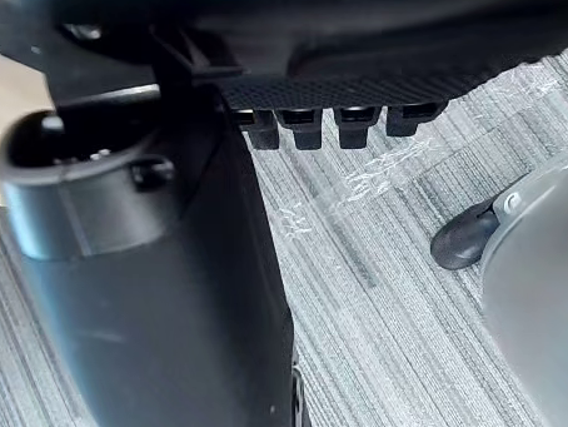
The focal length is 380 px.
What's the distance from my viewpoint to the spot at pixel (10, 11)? 45 mm.
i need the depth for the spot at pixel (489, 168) 543 mm.
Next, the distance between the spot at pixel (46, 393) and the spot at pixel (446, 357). 775 mm.
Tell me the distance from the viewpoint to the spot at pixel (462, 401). 560 mm.
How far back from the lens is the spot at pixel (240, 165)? 64 mm.
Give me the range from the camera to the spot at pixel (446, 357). 568 mm.
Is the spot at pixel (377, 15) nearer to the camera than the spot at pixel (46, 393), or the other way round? The spot at pixel (377, 15).
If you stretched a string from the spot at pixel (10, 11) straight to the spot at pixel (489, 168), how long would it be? 604 mm.
